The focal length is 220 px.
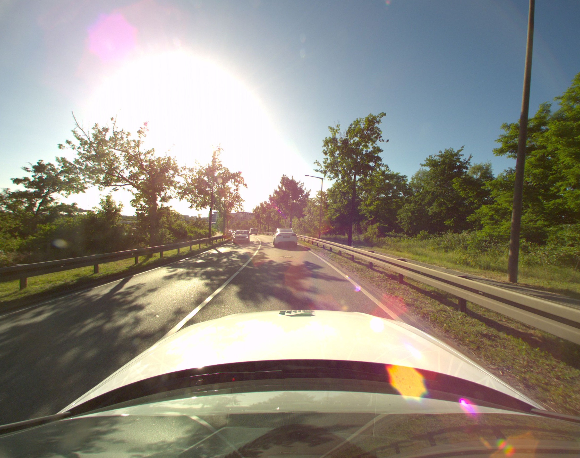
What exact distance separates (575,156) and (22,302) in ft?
66.3

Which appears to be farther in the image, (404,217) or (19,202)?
(404,217)

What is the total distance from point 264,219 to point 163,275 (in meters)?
52.2

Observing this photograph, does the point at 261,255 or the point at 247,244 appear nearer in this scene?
the point at 261,255

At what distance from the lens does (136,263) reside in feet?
30.2

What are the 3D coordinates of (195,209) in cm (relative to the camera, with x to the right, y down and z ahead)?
(-1024, -183, 2249)

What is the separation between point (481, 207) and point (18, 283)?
2527cm

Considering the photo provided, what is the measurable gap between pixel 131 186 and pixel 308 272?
444 inches

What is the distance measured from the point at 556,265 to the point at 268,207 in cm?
5254

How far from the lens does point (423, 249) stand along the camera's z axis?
1509cm

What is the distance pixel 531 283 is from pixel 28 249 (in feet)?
62.0

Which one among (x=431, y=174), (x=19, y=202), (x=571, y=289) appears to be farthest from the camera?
(x=431, y=174)

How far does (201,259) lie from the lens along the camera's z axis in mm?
11138

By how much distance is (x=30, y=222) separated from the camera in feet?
46.2

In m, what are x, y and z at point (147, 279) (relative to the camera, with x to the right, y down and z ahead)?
(-4.61, 1.60, 6.82)

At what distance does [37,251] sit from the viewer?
10.4 metres

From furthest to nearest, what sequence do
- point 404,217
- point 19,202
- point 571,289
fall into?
point 404,217 > point 19,202 > point 571,289

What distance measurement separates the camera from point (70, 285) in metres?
5.71

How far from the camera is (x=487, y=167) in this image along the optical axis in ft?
97.5

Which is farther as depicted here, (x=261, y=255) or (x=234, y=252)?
(x=234, y=252)

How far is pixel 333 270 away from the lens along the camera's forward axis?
25.2ft

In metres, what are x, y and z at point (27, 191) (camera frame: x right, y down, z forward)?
(-19.10, -2.53, 15.54)

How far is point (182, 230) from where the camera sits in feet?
80.3
